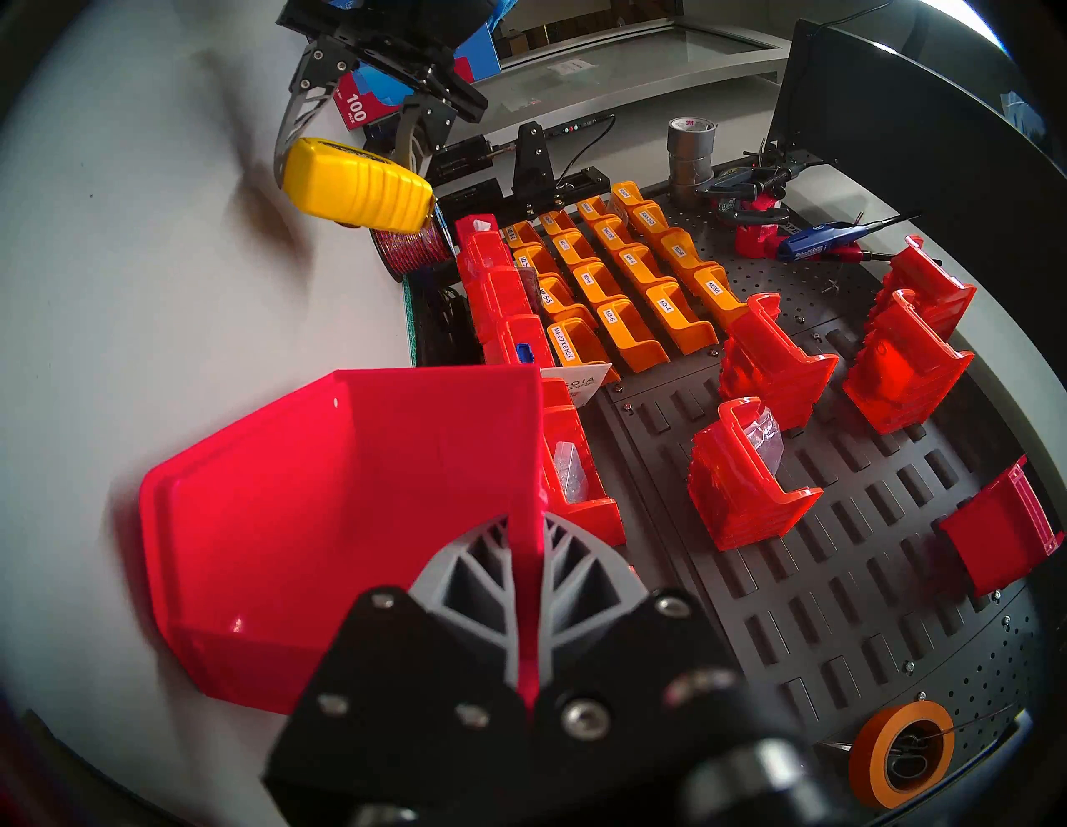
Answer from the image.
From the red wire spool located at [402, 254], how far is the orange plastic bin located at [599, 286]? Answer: 285 mm
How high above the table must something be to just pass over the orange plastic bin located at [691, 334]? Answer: 380 mm
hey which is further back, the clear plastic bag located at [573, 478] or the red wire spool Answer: The red wire spool
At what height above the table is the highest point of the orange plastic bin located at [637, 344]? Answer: 306 mm
